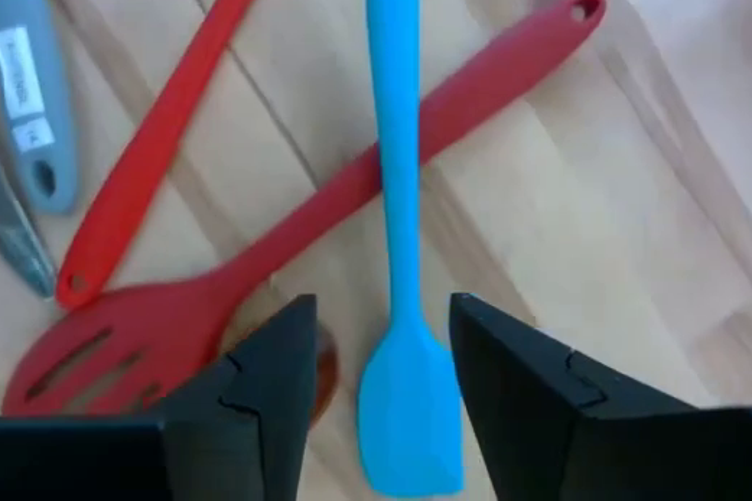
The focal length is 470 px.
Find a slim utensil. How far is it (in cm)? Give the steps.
Pixel: (117, 210)
Opposite edges: (139, 131), (176, 151)
Size in the image = √((176 − 139)² + (151 − 131)²) = 42 px
Physical size ≈ 1.4 cm
Depth = focal length × physical size ÷ size in the image = 470 × 1.4 ÷ 42 = 15.7 cm
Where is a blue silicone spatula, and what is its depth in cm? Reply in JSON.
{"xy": [410, 436], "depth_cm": 17.5}
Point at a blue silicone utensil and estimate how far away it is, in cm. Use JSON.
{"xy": [28, 68], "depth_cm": 15.4}
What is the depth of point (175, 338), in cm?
16.7
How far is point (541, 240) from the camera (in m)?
0.183
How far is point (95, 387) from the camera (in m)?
0.164
